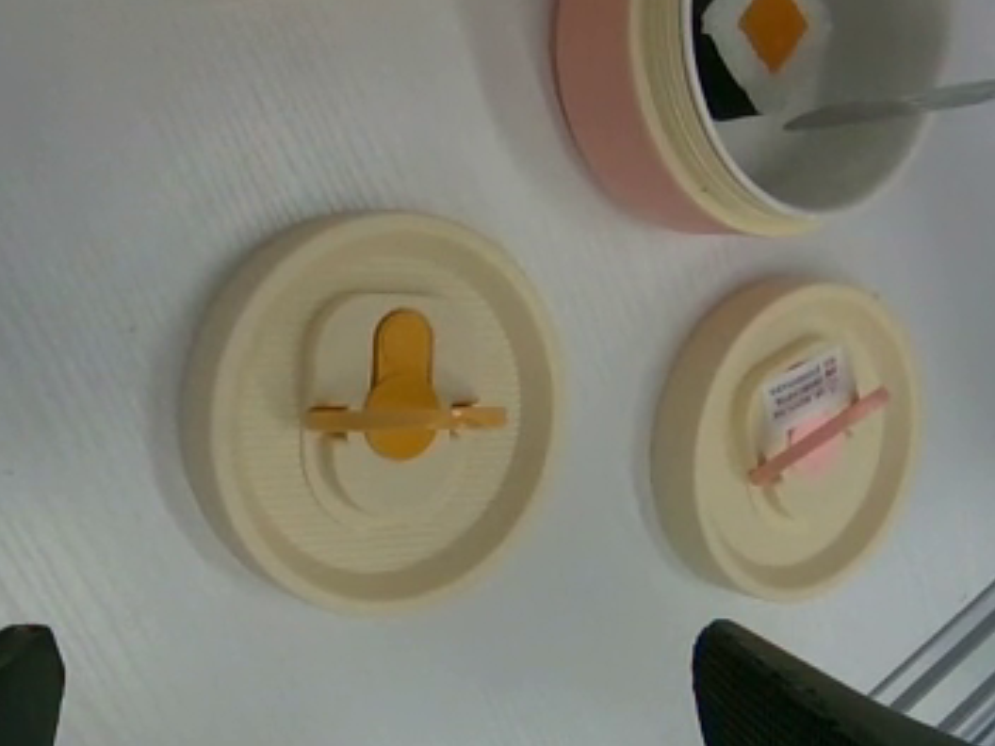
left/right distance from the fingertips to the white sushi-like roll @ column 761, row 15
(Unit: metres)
Estimate: 0.114 m right.
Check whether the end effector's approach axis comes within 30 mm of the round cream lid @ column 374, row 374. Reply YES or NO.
NO.
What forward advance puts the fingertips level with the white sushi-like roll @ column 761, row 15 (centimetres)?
The white sushi-like roll @ column 761, row 15 is 23.7 cm ahead.
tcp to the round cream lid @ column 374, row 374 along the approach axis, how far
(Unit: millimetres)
The round cream lid @ column 374, row 374: 145 mm.
